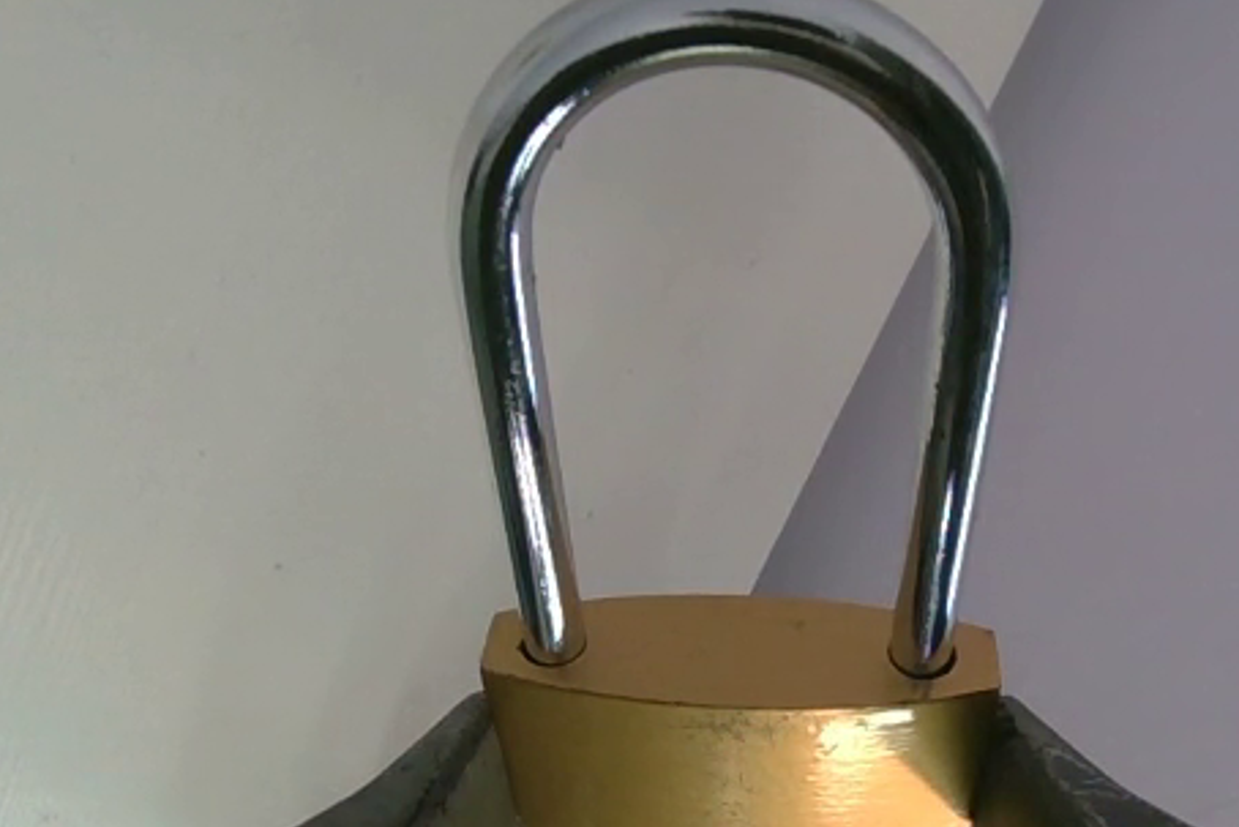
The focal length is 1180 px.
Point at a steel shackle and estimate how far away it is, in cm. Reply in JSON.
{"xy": [680, 17], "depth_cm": 8.9}
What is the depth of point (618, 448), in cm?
54.1
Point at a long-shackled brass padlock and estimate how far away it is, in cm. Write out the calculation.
Pixel: (743, 738)
Edges: (489, 442), (983, 442)
Size in the image = 983 - 489 = 494 px
Physical size: about 4.7 cm
Distance from the camera = focal length * physical size / size in the image = 1180 * 4.7 / 494 = 11.2 cm
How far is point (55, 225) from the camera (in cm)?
28.7
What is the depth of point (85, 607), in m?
0.35
